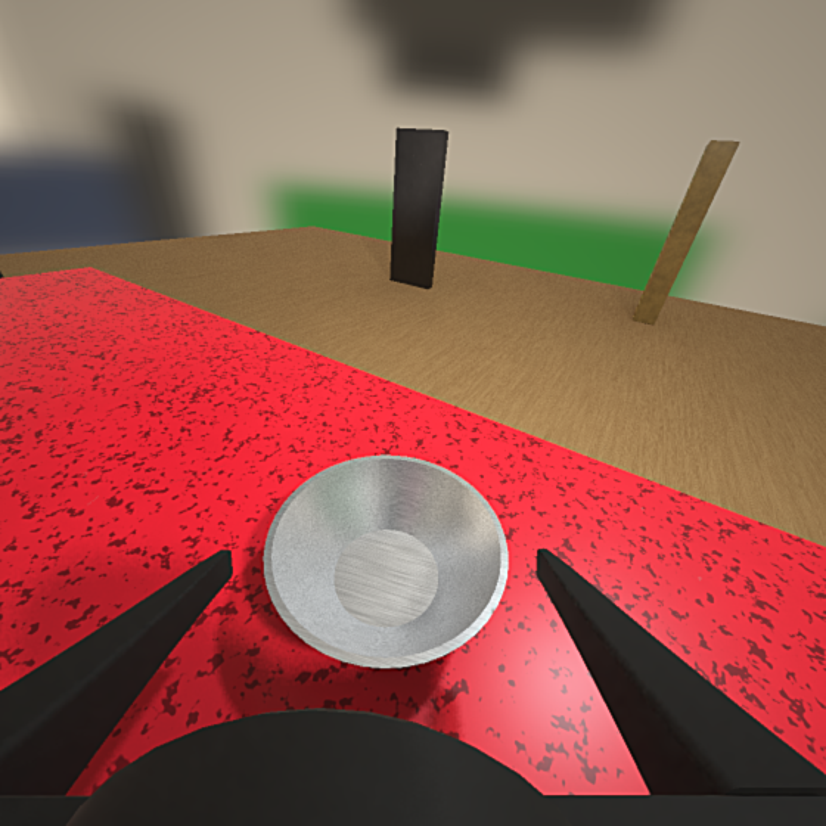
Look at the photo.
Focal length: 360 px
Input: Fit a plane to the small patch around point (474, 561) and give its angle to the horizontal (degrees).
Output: 52 deg
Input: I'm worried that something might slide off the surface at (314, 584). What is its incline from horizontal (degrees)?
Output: 51 deg
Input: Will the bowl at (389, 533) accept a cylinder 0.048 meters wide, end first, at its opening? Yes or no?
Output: Yes
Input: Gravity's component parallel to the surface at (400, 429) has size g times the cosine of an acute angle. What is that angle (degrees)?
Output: 90 deg
